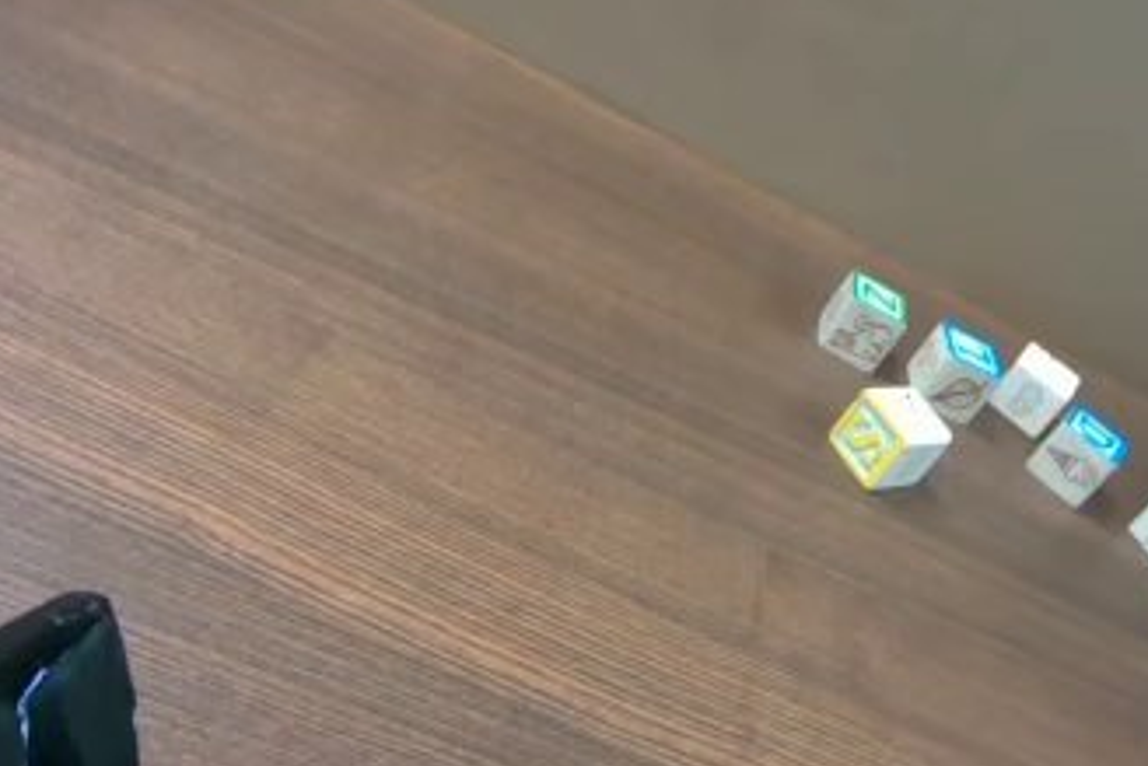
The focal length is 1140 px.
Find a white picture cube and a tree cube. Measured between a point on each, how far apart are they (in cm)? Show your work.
White picture cube: pixel (953, 369), depth ≈ 51.5 cm
Tree cube: pixel (890, 438), depth ≈ 44.1 cm
Gap across the image ≈ 4.6 cm
Depth gap = 51.5 - 44.1 = 7.4 cm
Straight-line distance = sqrt(gap across the image^2 + depth gap^2) = sqrt(4.6^2 + 7.4^2) = 8.7 cm
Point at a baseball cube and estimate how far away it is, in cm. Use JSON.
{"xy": [1079, 456], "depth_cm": 51.4}
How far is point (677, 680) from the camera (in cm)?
32.3
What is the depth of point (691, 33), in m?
0.602
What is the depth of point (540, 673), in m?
0.300
